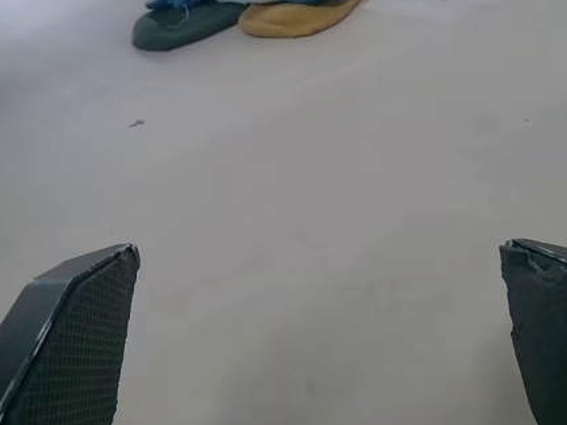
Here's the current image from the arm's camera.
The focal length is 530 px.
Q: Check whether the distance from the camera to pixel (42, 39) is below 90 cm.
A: Yes.
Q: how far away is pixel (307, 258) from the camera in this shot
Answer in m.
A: 0.18 m.
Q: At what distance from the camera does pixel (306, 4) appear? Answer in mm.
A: 343 mm.
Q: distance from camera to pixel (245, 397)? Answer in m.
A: 0.14 m.
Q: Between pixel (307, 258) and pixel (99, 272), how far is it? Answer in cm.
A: 11 cm.
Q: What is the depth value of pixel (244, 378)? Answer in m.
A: 0.14 m.
